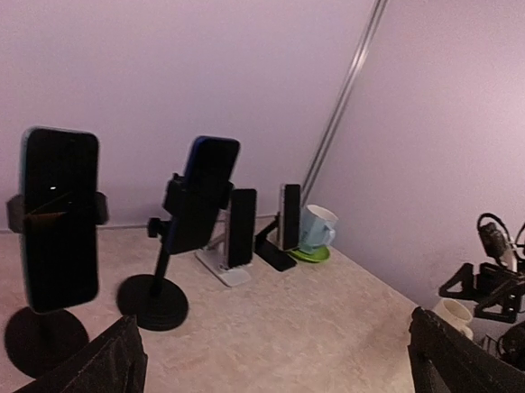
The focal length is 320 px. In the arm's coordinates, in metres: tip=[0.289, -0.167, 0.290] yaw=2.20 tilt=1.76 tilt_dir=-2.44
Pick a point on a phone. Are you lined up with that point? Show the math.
Phone: at (59, 159)
Spot straight below the gripper: below the image
Error right in the image ≈ -0.163 m
Error up in the image ≈ 0.121 m
Image right, in the arm's axes = (cos(yaw), sin(yaw)) = (cos(2.20), sin(2.20)) = (-0.589, 0.808)
Image up, in the arm's axes = (-sin(yaw), cos(yaw)) = (-0.808, -0.589)
Move = error right * image right + error up * image up = -0.163 * (-0.589, 0.808) + 0.121 * (-0.808, -0.589) = (-0.002, -0.203) m
New position = tip + move = (0.289, -0.167) + (-0.002, -0.203) = (0.287, -0.370) m
Distance to move = sqrt((-0.002)^2 + (-0.203)^2) = 0.203 m
Lined up (within 0.02 m)? 0.203 >= 0.02, so no
